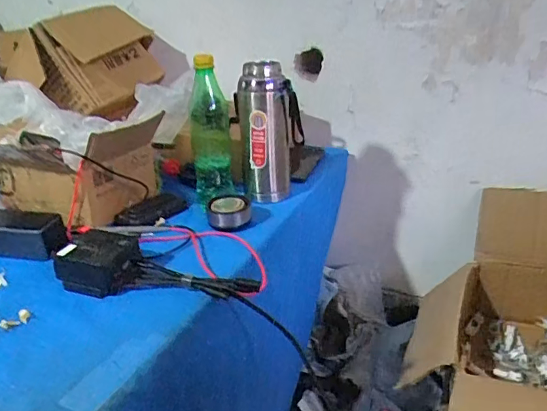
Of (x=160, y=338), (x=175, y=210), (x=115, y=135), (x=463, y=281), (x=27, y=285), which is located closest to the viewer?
(x=160, y=338)

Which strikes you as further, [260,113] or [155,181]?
[155,181]

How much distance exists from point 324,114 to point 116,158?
553 mm

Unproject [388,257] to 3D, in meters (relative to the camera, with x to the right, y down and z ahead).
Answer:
(0.264, 0.119, 1.125)

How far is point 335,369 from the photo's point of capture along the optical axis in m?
1.043

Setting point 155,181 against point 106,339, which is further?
point 155,181

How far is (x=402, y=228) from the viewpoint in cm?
108.7

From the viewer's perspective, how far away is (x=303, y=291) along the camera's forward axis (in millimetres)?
993

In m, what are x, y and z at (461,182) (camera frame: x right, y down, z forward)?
(0.376, -0.046, 0.983)

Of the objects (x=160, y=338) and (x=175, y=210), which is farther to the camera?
(x=175, y=210)

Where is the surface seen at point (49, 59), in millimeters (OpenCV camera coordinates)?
(-415, -269, 910)

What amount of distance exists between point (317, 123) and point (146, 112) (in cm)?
39.3

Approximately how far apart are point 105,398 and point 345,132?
81.4 centimetres

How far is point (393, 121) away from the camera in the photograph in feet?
3.225

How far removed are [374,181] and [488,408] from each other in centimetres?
50.2

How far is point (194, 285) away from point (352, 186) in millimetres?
535

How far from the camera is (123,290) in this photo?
1.956 feet

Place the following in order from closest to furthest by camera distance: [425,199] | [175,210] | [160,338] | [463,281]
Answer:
[160,338] < [175,210] < [463,281] < [425,199]

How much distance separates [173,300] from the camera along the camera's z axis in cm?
57.8

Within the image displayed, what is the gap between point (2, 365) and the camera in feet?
1.601

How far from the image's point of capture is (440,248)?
43.12 inches

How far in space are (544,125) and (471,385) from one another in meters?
0.475

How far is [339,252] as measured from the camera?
1121mm
